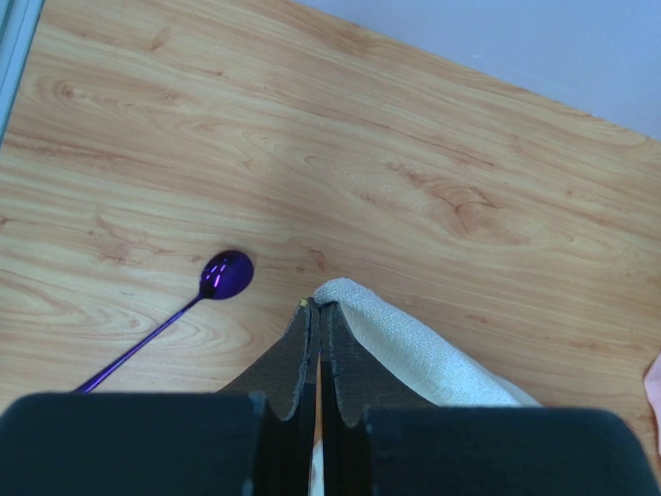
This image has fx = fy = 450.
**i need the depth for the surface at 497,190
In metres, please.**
Approx. 0.486m

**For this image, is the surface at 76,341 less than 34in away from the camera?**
Yes

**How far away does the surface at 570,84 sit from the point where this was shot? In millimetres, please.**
Approx. 472mm

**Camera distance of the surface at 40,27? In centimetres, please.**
Approx. 37.9cm

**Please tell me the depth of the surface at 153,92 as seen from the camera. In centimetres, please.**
Approx. 40.0cm

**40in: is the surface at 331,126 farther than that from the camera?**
No

